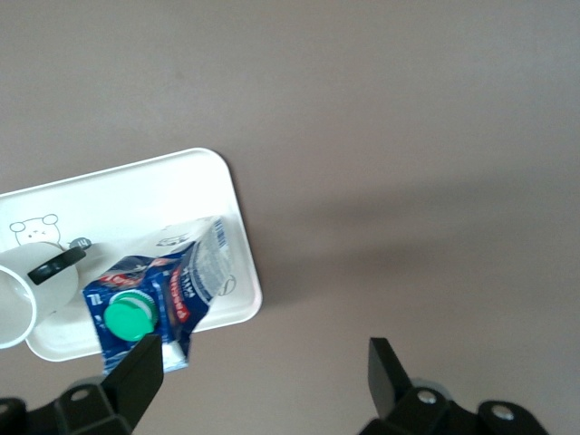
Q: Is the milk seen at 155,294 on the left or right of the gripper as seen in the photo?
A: left
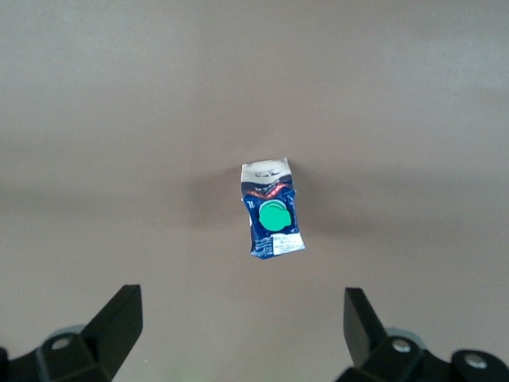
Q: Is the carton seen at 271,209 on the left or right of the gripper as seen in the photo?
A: right
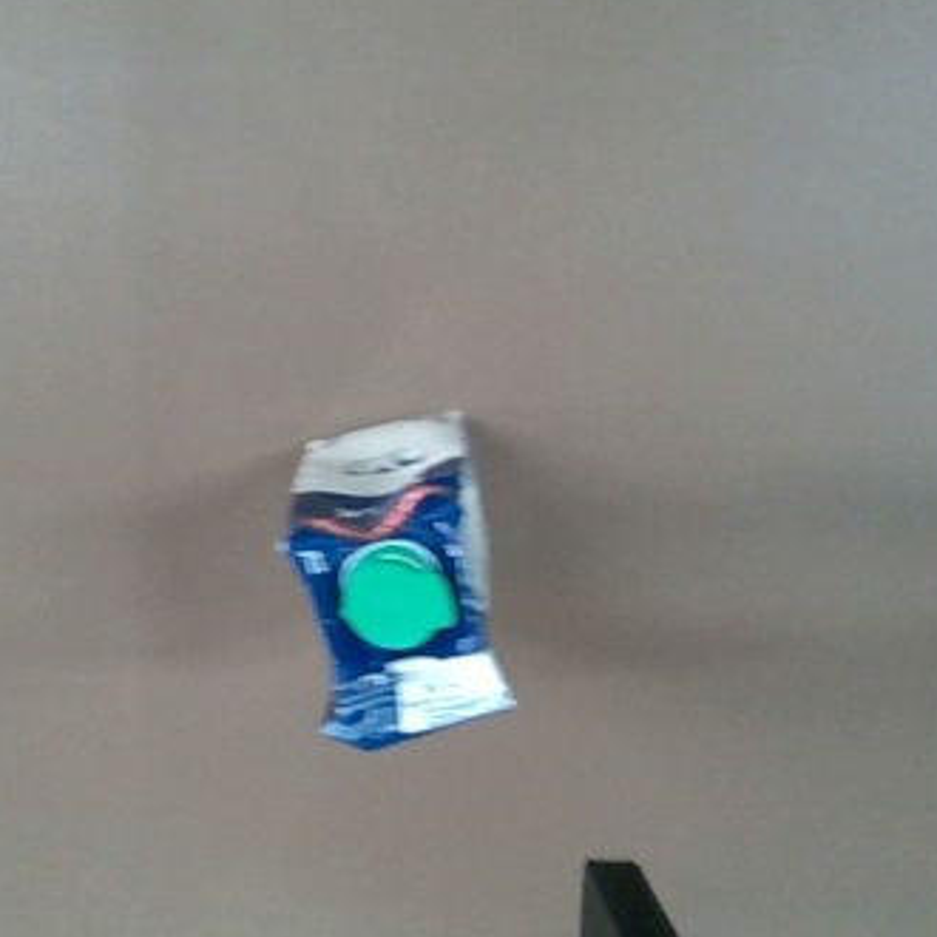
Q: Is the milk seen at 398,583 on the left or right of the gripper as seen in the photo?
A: right
